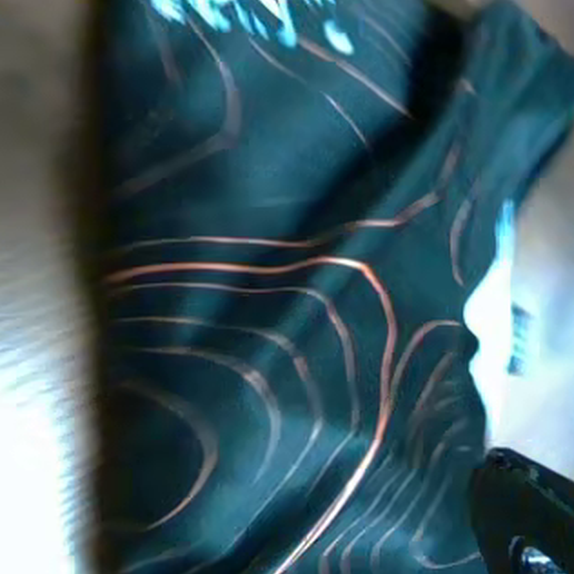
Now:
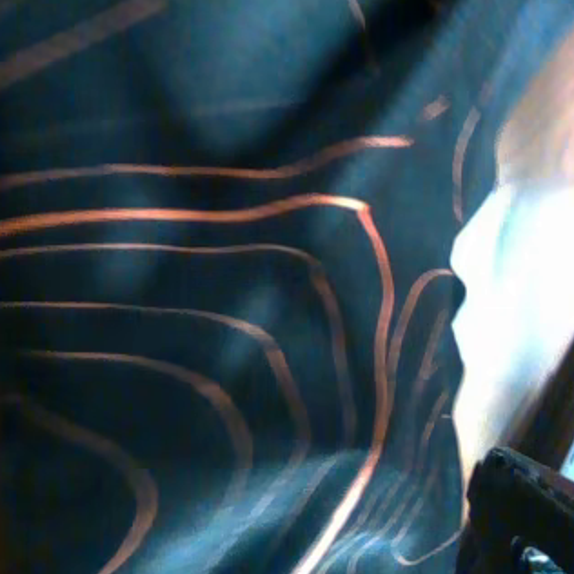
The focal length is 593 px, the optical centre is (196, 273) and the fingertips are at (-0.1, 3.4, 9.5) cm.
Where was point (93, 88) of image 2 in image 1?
[186, 191]
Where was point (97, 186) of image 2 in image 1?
[185, 249]
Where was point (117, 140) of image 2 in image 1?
[199, 222]
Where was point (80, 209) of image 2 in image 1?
[174, 262]
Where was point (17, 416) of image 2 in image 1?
[128, 391]
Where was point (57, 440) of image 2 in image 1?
[154, 403]
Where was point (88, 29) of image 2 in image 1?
[184, 157]
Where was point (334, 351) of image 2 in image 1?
[345, 364]
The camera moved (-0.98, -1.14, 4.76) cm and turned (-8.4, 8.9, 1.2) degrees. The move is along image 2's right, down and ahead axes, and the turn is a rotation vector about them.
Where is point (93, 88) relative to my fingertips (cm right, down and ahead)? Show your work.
Match in image 1: (186, 191)
Lens distortion: small, but there's too little parallax to triangulate reliably
Depth ≈ 9.3 cm
Right of the camera = (x − centre x) × depth / focal length = (93 − 196) × 9.3 / 593 = -1.6 cm
Down from the camera = (y − centre y) × depth / focal length = (88 − 273) × 9.3 / 593 = -2.9 cm
Offset = (right, down, depth) − fingertips = (-1.6, -2.9, 9.3) − (-0.1, 3.4, 9.5) = (-1.5, -6.3, -0.2) cm
Is that point where the fingertips would close? no
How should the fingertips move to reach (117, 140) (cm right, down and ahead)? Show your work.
Match in image 1: (199, 222)
Lens distortion: small
With the camera's turn undone = (199, 222) rotated by (8.4, -8.9, -1.2) degrees = (103, 132)
Shift in x = 103 − 117 = -14 px
Pixels from centre = 103 − 196 = -93 px
Depth = (focal length × move right − pixels from centre × move ahead) / shift = (593 × (-0.98) − (-93) × 4.76) / (-14) = (-581.14 − (-442.68)) / (-14) = -138.46 / (-14) = 9.9 cm
Right of the camera = (x − centre x) × depth / focal length = (117 − 196) × 9.9 / 593 = -1.3 cm
Down from the camera = (y − centre y) × depth / focal length = (140 − 273) × 9.9 / 593 = -2.2 cm
Offset = (right, down, depth) − fingertips = (-1.3, -2.2, 9.9) − (-0.1, 3.4, 9.5) = (-1.2, -5.6, 0.4) cm
Is that point where the fingertips would close? no
